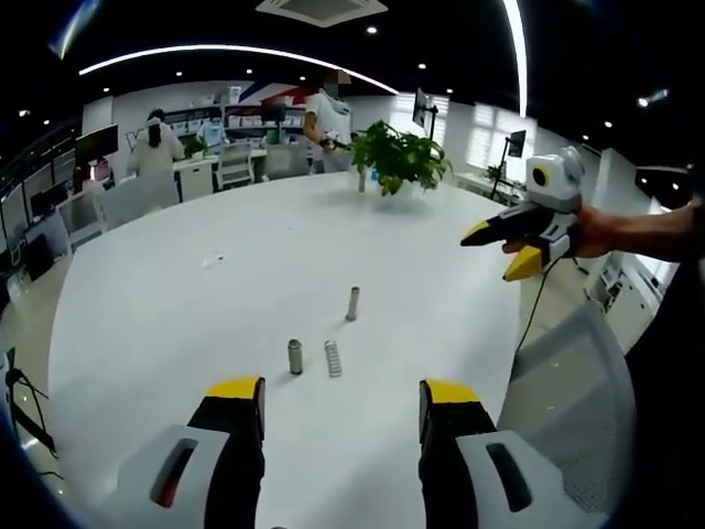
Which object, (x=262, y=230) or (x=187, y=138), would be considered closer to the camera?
(x=262, y=230)

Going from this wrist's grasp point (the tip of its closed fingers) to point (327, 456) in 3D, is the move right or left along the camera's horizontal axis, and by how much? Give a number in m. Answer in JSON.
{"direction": "left", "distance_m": 0.023}

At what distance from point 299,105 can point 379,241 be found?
605.7 cm

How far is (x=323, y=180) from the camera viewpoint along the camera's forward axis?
121.1 cm

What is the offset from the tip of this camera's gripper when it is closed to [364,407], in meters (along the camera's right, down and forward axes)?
(0.015, 0.092, 0.121)

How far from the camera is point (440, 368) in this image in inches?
11.29

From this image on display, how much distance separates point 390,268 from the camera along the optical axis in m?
0.494

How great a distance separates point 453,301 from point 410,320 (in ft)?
0.380

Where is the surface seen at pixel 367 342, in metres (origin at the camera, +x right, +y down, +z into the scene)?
(0.028, 0.094, 0.320)

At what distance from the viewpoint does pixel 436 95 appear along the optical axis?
4249 mm

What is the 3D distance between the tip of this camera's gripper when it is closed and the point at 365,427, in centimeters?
14.6

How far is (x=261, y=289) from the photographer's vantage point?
39.2 centimetres

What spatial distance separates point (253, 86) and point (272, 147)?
139.33 inches

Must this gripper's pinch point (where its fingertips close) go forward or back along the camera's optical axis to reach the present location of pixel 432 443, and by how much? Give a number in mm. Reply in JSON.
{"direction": "back", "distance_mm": 49}

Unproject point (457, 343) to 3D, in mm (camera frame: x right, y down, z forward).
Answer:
(174, 107, 328)

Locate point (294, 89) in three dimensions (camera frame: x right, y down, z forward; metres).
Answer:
(-1.384, -4.869, 4.565)

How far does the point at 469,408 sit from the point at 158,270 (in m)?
0.577

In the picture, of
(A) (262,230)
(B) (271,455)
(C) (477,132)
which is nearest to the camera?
(B) (271,455)

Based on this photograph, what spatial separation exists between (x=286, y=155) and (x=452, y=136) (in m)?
4.098

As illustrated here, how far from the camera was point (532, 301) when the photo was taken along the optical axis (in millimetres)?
1874

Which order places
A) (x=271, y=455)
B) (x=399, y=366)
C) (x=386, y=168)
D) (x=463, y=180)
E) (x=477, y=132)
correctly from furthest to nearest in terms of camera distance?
(x=477, y=132)
(x=463, y=180)
(x=386, y=168)
(x=399, y=366)
(x=271, y=455)

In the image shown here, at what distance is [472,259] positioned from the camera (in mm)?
582

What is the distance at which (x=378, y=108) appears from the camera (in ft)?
16.734

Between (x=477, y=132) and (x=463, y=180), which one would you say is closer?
(x=463, y=180)

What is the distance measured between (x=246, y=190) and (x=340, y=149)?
2.462 feet

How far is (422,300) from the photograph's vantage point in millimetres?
413
